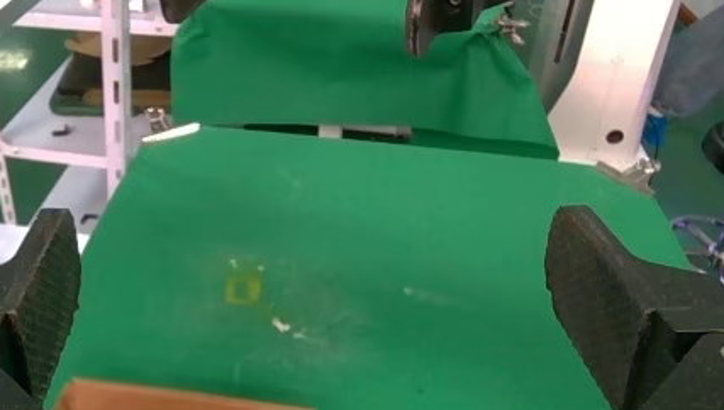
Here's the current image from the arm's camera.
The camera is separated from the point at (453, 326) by 2.3 feet.
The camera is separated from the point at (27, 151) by 5.5 feet.
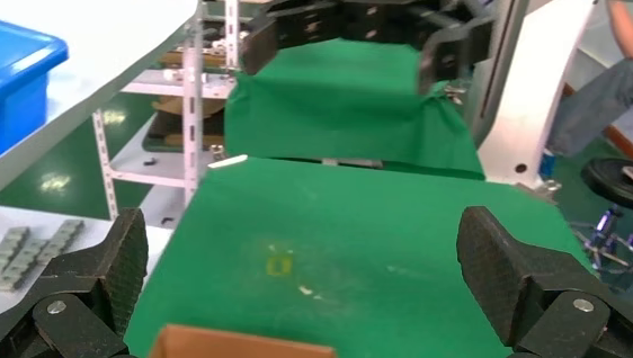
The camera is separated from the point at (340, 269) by 2.3 feet.
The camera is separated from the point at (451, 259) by 2.4 feet.
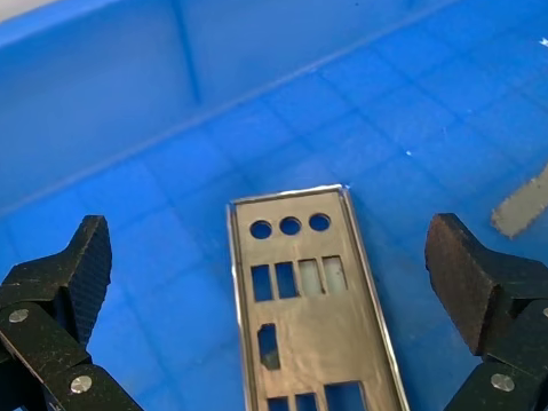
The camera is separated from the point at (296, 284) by 0.8 feet.
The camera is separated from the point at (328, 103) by 1.0 feet.
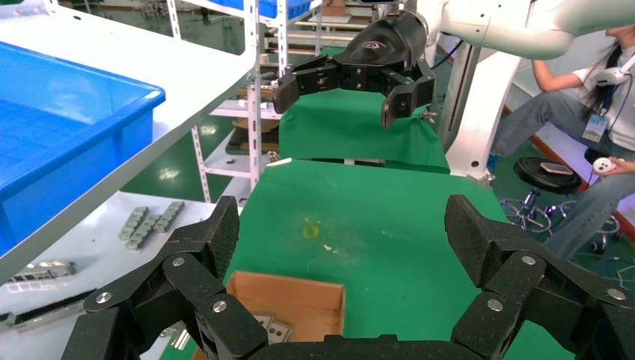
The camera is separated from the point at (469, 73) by 6.0 feet.
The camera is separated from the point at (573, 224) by 5.7 feet.
